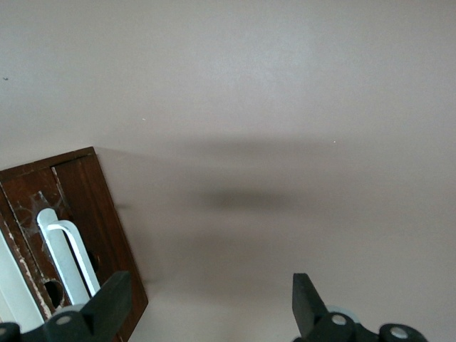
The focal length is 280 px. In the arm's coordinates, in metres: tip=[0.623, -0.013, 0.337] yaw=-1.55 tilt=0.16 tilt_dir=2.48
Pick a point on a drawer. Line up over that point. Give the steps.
Drawer: at (82, 214)
Spot straight below the gripper: (241, 150)
Error right in the image ≈ -0.253 m
Error up in the image ≈ -0.091 m
Image right, in the arm's axes = (cos(yaw), sin(yaw)) = (cos(-1.55), sin(-1.55)) = (0.021, -1.000)
Image up, in the arm's axes = (-sin(yaw), cos(yaw)) = (1.000, 0.021)
Move = error right × image right + error up × image up = -0.253 × (0.021, -1.000) + (-0.091) × (1.000, 0.021) = (-0.096, 0.251) m
Target = tip + move = (0.623, -0.013) + (-0.096, 0.251) = (0.527, 0.238) m
Distance to move = √((-0.096)² + 0.251²) = 0.269 m
Lined up before the move (within 0.02 m)? 0.269 ≥ 0.02, so no
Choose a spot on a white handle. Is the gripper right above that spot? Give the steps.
White handle: at (72, 260)
Spot straight below the gripper: (241, 150)
Error right in the image ≈ -0.229 m
Error up in the image ≈ -0.128 m
Image right, in the arm's axes = (cos(yaw), sin(yaw)) = (cos(-1.55), sin(-1.55)) = (0.021, -1.000)
Image up, in the arm's axes = (-sin(yaw), cos(yaw)) = (1.000, 0.021)
Move = error right × image right + error up × image up = -0.229 × (0.021, -1.000) + (-0.128) × (1.000, 0.021) = (-0.133, 0.226) m
Target = tip + move = (0.623, -0.013) + (-0.133, 0.226) = (0.490, 0.213) m
Distance to move = √((-0.133)² + 0.226²) = 0.262 m
Lined up (within 0.02 m)? 0.262 ≥ 0.02, so no
